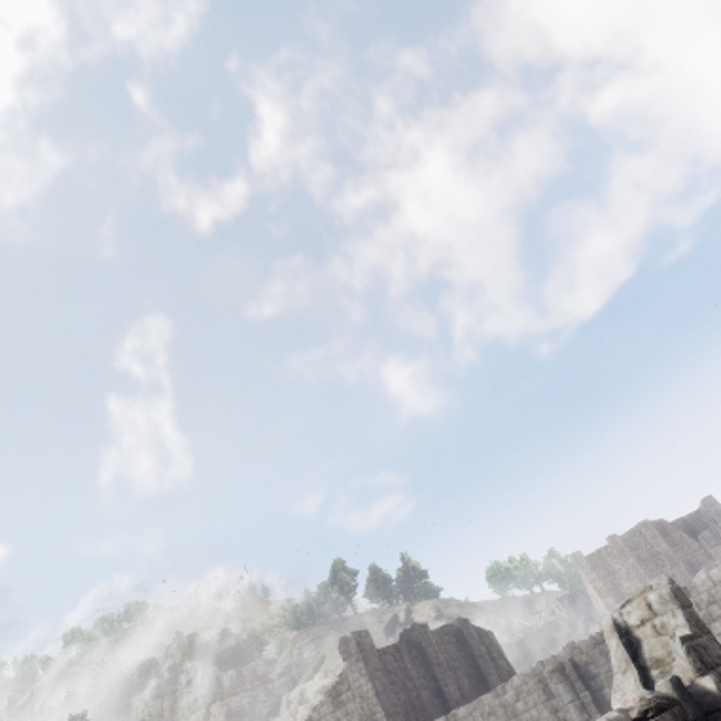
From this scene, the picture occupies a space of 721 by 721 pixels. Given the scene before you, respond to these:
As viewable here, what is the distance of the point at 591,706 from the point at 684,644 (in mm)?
17933

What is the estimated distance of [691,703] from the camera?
8.01 meters

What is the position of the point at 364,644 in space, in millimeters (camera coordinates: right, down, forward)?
(-118, 14498, 31708)

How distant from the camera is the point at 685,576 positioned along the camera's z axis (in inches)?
3090

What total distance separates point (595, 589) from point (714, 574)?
64.1 m

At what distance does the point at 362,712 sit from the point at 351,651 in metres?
2.64

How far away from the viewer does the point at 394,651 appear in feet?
109

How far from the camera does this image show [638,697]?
7736 millimetres

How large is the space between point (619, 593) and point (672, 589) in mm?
79100

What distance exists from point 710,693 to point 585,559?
80328 millimetres

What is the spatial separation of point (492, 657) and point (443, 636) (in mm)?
4257

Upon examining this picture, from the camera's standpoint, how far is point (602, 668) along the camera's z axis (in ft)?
77.9

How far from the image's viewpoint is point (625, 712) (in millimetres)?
6706

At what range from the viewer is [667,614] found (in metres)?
9.19

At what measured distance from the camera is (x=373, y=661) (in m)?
31.4

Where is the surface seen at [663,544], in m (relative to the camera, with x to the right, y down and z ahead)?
(36.60, 22.82, 80.63)

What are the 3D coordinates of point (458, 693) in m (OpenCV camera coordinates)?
(4.92, 17.94, 34.16)

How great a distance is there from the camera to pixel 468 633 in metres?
38.2
